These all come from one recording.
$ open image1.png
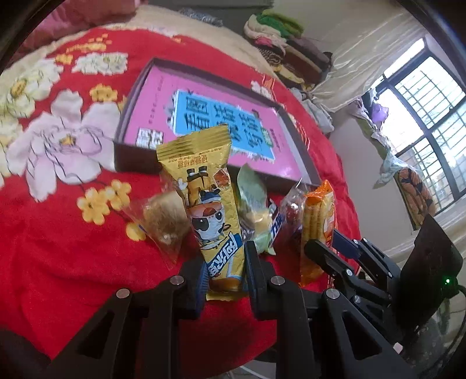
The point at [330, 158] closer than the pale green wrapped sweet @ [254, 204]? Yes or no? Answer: No.
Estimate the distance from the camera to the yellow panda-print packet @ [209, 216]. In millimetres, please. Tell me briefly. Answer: Roughly 89 millimetres.
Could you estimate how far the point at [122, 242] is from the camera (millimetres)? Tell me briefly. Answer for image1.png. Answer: 122 millimetres or so.
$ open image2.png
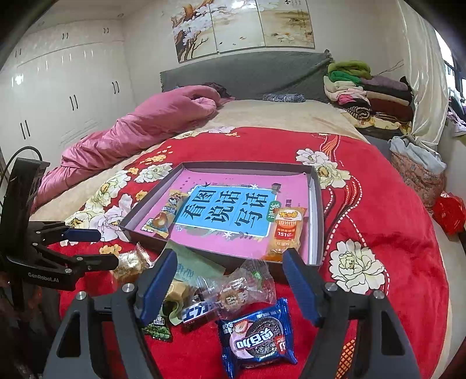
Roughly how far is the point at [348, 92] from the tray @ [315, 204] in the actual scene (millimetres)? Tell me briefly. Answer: Looks like 1566 millimetres.
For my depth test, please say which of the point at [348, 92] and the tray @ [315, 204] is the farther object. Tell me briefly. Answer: Probably the point at [348, 92].
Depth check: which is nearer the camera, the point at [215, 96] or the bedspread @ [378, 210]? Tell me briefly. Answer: Going with the bedspread @ [378, 210].
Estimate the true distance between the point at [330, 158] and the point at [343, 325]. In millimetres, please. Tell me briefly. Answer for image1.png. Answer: About 498 millimetres apart.
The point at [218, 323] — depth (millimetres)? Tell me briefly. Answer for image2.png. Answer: Roughly 147 millimetres.
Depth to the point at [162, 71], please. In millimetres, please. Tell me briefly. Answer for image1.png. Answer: Close to 245 millimetres.
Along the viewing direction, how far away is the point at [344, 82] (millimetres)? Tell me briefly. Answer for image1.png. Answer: Depth: 1185 millimetres.
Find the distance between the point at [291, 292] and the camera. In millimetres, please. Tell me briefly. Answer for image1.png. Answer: Estimated at 69 millimetres.
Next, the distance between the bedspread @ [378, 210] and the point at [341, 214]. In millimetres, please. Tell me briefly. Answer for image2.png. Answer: About 78 millimetres apart.
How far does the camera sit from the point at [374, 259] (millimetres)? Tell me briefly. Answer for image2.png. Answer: Its depth is about 183 millimetres.
